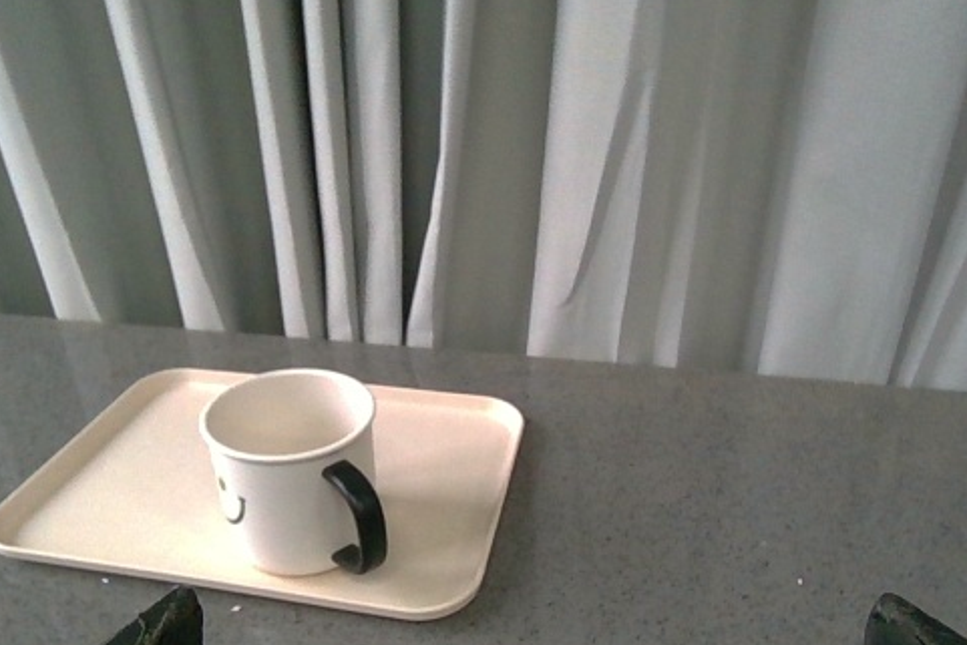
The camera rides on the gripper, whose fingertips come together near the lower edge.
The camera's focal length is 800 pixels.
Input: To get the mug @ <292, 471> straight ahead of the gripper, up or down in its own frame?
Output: Down.
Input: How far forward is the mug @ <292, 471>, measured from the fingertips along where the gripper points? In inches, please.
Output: 10.3 in.
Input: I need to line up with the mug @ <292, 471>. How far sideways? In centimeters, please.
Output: Left: 9.7 cm.
